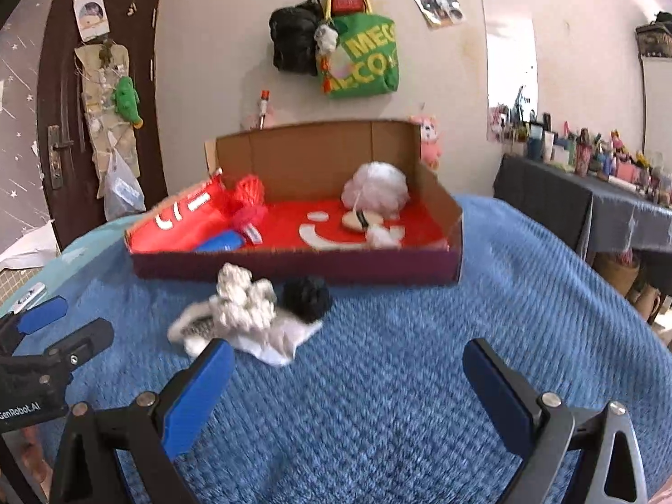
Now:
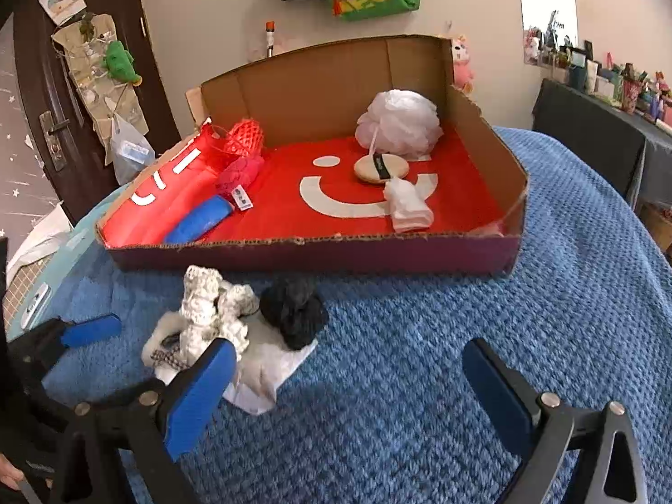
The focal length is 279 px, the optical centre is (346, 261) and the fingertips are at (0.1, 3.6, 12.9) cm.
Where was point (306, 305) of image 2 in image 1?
[319, 290]
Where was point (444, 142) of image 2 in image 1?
[411, 207]
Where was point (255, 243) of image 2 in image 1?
[282, 251]
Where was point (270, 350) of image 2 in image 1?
[289, 322]
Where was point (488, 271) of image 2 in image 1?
[442, 280]
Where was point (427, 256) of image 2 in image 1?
[399, 265]
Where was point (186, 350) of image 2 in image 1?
[229, 316]
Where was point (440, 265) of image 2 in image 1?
[406, 273]
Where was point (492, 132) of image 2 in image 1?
[444, 189]
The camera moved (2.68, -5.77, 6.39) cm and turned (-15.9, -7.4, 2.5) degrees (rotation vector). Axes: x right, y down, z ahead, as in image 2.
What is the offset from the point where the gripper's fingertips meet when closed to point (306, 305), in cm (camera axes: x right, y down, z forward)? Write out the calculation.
Same point in image 1: (319, 290)
Lens distortion: small
With the camera's turn undone = (319, 290) rotated by (15.9, 7.4, -2.5) degrees = (355, 212)
Parallax in y = 212 - 305 = -93 px
Pixels from centre = 212 - 261 = -49 px
Depth = (focal length * move down - pixels from centre * move ahead) / parallax = (279 * (-5.77) - (-49) * 6.39) / (-93) = (-1609.83 - (-313.11)) / (-93) = -1296.72 / (-93) = 13.9 cm
Right of the camera = (x - centre x) * depth / focal length = (306 - 346) * 13.9 / 279 = -2.0 cm
Down from the camera = (y - centre y) * depth / focal length = (305 - 261) * 13.9 / 279 = 2.2 cm
From the fingertips = (right, down, depth) - fingertips = (-2.0, 2.2, 13.9) - (0.1, 3.6, 12.9) = (-2.1, -1.4, 1.0) cm
Between the fingers? maybe
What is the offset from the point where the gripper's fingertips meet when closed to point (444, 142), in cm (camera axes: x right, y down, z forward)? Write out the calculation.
Same point in image 1: (411, 207)
Lens distortion: too large to triangulate
Depth by eye ~ 28.1 cm
Right of the camera ~ 11.1 cm
Down from the camera ~ -13.5 cm
From the fingertips = (right, down, depth) - fingertips = (11.1, -13.5, 28.1) - (0.1, 3.6, 12.9) = (11.0, -17.1, 15.2) cm
Between the fingers? no
